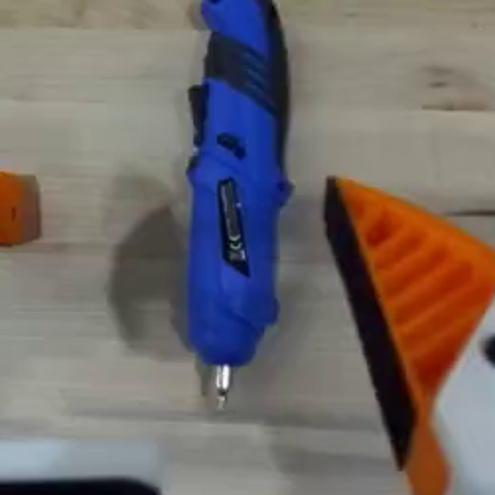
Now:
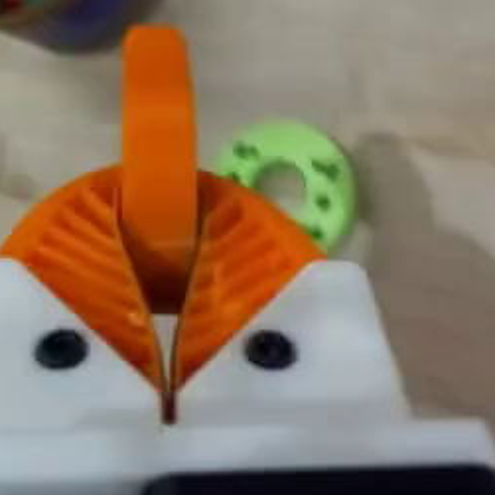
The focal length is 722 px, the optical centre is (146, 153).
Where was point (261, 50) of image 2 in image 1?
out of view
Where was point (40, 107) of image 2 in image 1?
out of view
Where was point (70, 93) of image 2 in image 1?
out of view
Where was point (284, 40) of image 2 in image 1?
out of view
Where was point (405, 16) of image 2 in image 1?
out of view
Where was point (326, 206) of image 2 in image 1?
out of view
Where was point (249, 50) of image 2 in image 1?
out of view
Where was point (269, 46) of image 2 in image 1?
out of view
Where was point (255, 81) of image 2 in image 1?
out of view
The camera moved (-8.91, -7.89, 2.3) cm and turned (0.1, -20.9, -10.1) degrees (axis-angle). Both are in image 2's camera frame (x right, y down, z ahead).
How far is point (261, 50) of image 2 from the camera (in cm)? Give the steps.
In image 1: out of view, so can't triangulate
Estimated depth ≈ 48.0 cm
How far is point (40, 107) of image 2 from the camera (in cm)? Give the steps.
In image 1: out of view, so can't triangulate
Estimated depth ≈ 54.2 cm
